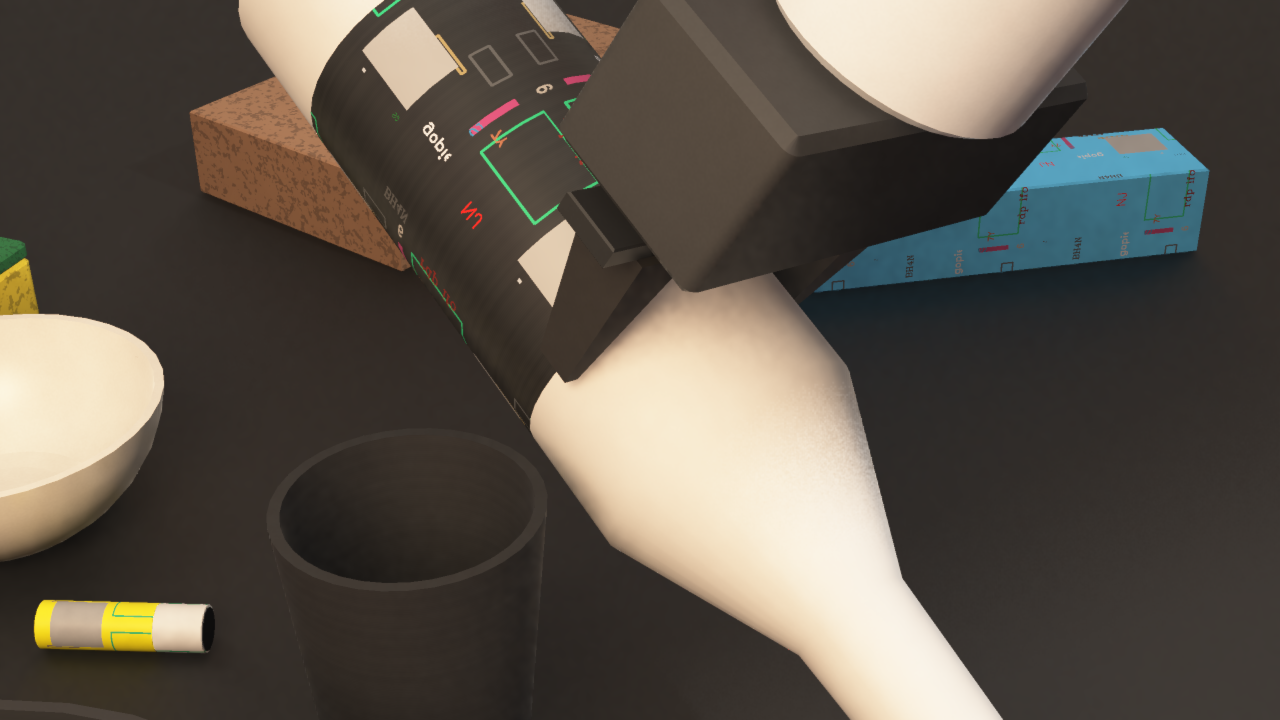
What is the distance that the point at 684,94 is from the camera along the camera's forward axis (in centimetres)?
38.5

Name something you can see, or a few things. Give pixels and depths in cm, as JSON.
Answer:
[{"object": "battery", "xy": [124, 626], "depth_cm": 54.3}]

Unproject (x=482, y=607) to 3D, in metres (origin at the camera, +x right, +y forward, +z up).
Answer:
(-0.036, 0.425, -0.056)

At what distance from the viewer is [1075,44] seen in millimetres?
387

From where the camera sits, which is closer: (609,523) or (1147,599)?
(609,523)

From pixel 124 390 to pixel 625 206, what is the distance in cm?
28.5

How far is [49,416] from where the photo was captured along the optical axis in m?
0.639

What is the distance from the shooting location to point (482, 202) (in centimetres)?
47.2

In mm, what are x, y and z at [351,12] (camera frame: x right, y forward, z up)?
(-76, 493, 92)

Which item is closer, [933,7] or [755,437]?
[933,7]

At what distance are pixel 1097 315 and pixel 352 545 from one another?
1.162ft

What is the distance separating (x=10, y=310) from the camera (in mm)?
690

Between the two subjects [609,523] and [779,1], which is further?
[609,523]

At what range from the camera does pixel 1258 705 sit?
0.526 metres

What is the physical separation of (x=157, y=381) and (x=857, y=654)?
0.873 ft

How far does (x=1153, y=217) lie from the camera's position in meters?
0.747

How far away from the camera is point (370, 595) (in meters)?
0.414

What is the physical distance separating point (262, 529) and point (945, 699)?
0.839 feet
